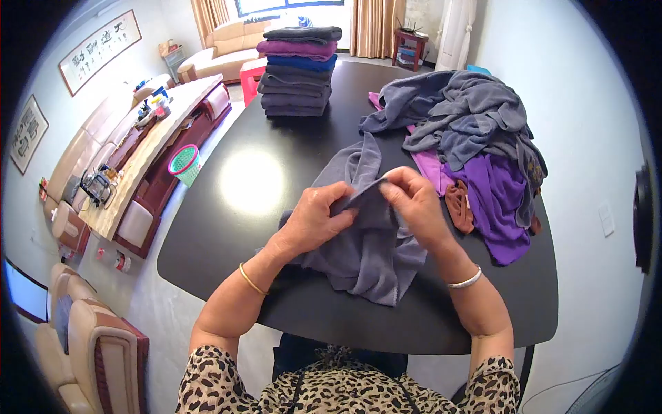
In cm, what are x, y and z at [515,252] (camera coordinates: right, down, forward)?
(40.3, 7.1, 31.5)

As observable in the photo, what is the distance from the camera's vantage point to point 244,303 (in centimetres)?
26.4

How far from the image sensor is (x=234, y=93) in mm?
2094

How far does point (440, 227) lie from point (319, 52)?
435 millimetres

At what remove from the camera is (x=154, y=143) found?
3.465ft

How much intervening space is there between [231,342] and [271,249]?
16.8 cm

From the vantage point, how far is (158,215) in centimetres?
120.2

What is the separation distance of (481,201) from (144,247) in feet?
5.94

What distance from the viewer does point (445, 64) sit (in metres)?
1.87

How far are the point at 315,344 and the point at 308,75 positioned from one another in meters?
0.65

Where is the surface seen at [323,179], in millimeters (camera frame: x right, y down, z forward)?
(-8, -82, 434)

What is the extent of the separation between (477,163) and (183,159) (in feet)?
5.51

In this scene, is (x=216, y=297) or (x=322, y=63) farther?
(x=322, y=63)

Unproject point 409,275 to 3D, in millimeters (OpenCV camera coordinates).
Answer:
(140, 96, 331)

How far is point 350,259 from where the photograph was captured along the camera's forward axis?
29.8 centimetres

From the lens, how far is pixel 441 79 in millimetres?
416

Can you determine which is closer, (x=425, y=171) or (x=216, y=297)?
(x=216, y=297)

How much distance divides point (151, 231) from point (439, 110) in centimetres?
178.5

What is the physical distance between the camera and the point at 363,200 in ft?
0.98

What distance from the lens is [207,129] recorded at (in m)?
1.58
